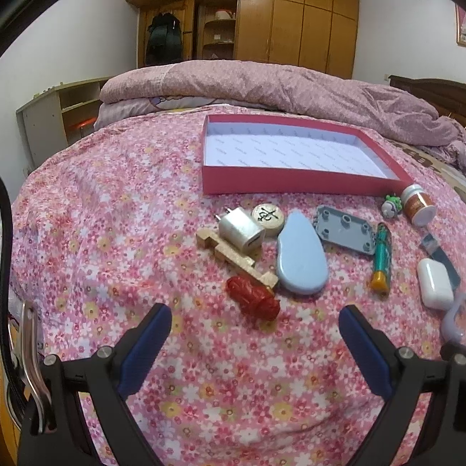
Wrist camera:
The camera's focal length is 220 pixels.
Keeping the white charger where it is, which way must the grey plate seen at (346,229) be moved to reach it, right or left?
Left.
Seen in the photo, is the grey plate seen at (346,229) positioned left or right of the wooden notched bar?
Right.
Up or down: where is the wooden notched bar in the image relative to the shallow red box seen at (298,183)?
Down.
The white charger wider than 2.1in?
No.
